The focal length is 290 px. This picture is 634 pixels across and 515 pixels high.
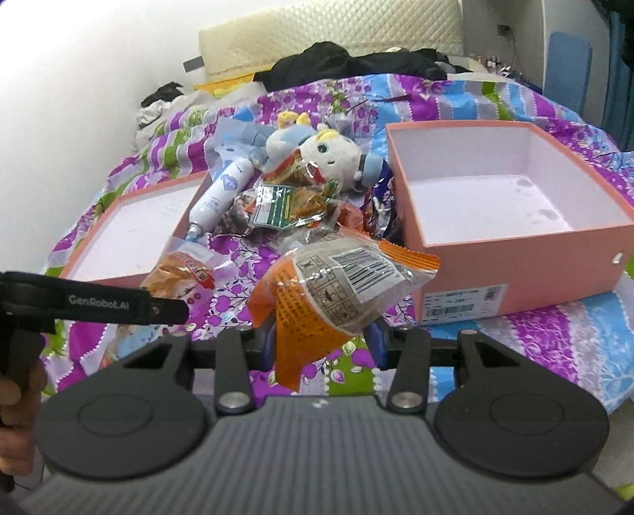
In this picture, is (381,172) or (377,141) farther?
(377,141)

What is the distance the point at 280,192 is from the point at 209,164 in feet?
1.254

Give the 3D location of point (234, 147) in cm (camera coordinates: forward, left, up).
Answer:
(64.8, 20.8, 23.3)

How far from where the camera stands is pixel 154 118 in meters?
1.609

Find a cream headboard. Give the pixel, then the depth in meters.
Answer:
[329, 32], 1.584 meters

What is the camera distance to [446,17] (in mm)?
1418

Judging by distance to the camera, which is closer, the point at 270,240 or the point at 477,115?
the point at 270,240

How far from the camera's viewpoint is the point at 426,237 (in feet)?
1.352

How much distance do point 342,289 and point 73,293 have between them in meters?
0.122

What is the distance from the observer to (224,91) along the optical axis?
1506mm

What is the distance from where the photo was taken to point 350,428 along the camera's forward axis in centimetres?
4.8

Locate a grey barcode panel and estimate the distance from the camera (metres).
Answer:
(340, 285), 0.118 metres

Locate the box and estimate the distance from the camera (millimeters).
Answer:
(511, 253), 225 millimeters

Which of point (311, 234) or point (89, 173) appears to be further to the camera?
point (89, 173)

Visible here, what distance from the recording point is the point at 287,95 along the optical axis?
2.443 feet

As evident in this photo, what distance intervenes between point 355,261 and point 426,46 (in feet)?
6.884

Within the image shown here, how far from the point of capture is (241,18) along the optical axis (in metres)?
1.509

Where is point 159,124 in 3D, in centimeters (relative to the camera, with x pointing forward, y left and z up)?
(103.4, 69.0, 51.2)

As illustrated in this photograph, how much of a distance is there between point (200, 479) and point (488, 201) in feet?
1.776

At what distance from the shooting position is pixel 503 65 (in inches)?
61.69
